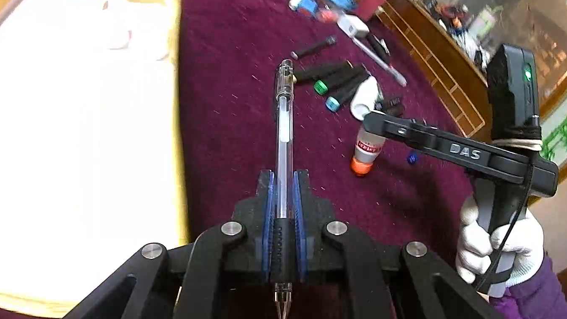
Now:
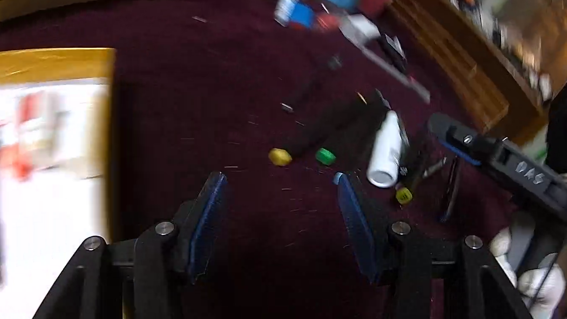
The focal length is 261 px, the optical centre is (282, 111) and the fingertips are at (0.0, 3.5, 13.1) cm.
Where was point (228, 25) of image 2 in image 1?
[252, 0]
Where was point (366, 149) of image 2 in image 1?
[352, 90]
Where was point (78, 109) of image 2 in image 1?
[150, 20]
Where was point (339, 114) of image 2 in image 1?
[333, 67]
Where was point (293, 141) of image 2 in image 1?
[297, 74]
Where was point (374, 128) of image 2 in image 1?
[358, 81]
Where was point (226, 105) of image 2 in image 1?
[250, 44]
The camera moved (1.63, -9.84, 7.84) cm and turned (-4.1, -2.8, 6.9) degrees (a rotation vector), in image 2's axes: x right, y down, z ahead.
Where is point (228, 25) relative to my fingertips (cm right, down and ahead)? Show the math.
In image 1: (252, 0)
Lens distortion: too large to triangulate
Depth ≈ 32.2 cm
Right of the camera ≈ -7.1 cm
Down from the camera ≈ -11.2 cm
From the fingertips = (right, down, depth) - fingertips = (-7.1, -11.2, 32.2) - (0.0, 3.5, 13.1) = (-7.1, -14.7, 19.1) cm
Between the fingers? no
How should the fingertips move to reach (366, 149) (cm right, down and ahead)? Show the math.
In image 1: (352, 90)
Lens distortion: small
With the camera's turn undone = (352, 90) rotated by (4.1, 2.8, -6.9) degrees = (362, 61)
Parallax in y = 61 - 149 = -88 px
Pixels from centre = 61 - 111 = -50 px
Depth = (focal length × move down - pixels from centre × move ahead) / parallax = (261 × (-9.84) - (-50) × 7.84) / (-88) = (-2568.24 - (-392)) / (-88) = -2176.24 / (-88) = 24.7 cm
Right of the camera ≈ 8.4 cm
Down from the camera ≈ 3.8 cm
From the fingertips = (right, down, depth) - fingertips = (8.4, 3.8, 24.7) - (0.0, 3.5, 13.1) = (8.4, 0.3, 11.6) cm
Between the fingers? no
